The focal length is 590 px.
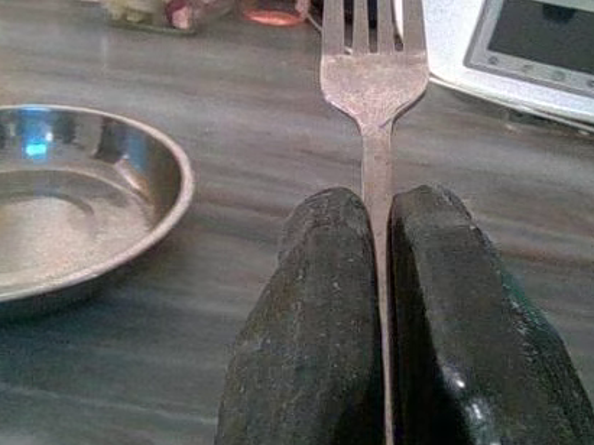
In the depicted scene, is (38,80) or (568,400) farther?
(38,80)

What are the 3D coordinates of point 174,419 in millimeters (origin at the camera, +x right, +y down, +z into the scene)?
(-41, 65, 203)

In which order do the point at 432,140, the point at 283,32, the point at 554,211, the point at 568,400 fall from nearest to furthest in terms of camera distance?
the point at 568,400, the point at 554,211, the point at 432,140, the point at 283,32

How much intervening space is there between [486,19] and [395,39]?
37.2 cm

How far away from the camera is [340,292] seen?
67mm

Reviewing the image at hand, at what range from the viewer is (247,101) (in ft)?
1.42

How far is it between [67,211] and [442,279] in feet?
0.83

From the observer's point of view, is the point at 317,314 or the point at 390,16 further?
the point at 390,16

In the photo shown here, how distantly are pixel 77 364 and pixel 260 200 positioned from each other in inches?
5.18

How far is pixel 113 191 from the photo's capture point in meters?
0.29

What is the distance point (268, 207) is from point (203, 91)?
0.545ft

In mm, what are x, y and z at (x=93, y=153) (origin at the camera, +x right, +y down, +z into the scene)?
(-106, -36, 304)

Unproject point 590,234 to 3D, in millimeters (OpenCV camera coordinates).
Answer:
(167, 7, 327)

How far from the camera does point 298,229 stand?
0.269ft

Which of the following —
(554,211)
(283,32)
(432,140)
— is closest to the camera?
(554,211)

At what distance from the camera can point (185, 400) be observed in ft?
0.69

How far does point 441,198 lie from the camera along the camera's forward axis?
0.09 m

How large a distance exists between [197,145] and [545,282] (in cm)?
21.3

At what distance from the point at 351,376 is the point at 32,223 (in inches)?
10.03

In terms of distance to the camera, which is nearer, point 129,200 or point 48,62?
point 129,200

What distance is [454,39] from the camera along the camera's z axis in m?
0.46

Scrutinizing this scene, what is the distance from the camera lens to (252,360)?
64 millimetres

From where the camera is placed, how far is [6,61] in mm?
447
